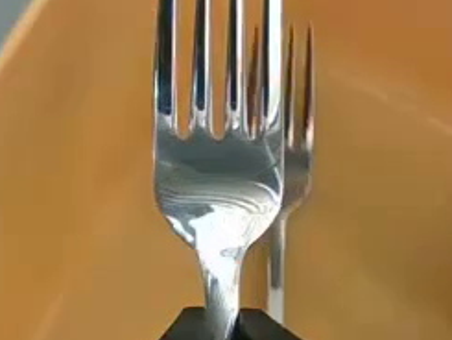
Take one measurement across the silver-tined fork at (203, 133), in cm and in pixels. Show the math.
Physical span ≈ 2.5 cm
Edges: (155, 133), (283, 133)
Apparent span = 283 − 155 = 128 px
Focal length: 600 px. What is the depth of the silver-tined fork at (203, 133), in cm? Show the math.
Distance = focal length × physical span / apparent span = 600 × 2.5 / 128 = 11.7 cm
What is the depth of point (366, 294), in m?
0.18
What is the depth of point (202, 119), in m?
0.12
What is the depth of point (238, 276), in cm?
11.4
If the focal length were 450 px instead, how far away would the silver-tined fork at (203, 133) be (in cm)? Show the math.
Distance = focal length × physical span / apparent span = 450 × 2.5 / 128 = 8.8 cm
